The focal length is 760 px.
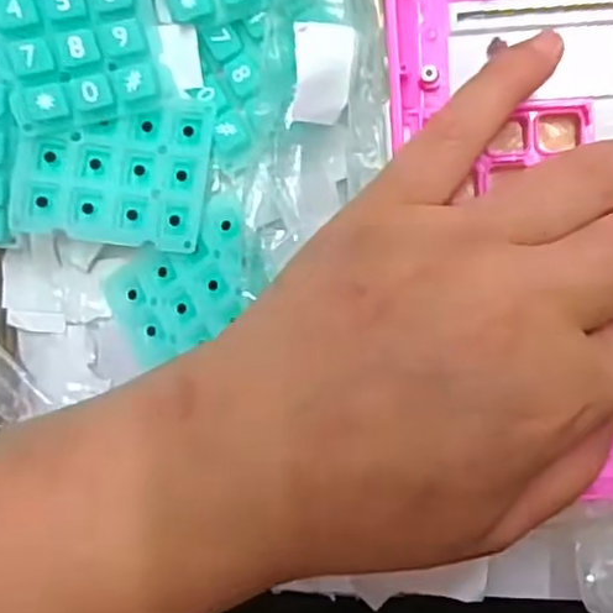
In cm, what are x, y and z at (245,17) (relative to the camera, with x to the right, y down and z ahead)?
(-1.8, -9.4, 24.7)

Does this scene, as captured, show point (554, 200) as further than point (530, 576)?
No

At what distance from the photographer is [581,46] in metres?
0.213

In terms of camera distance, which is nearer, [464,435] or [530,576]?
[464,435]

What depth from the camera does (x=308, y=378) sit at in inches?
6.82

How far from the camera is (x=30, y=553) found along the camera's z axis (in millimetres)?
175

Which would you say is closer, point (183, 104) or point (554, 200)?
point (554, 200)

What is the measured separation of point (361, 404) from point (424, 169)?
2.35 inches

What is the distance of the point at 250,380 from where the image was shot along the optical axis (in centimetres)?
17.8

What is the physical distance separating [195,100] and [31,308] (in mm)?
98

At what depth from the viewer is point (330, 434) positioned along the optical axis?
16.8 cm

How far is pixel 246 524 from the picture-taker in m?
0.173

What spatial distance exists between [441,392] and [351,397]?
0.020 metres

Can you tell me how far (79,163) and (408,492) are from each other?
159mm

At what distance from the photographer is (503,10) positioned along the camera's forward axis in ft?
0.705

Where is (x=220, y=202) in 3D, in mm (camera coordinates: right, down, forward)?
(-27, -35, 257)

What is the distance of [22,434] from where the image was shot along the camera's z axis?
188 mm

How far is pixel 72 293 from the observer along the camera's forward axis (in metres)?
0.283

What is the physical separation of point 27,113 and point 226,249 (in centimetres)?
7.4

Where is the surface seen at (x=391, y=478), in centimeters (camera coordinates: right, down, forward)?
(1.9, 3.8, 16.6)
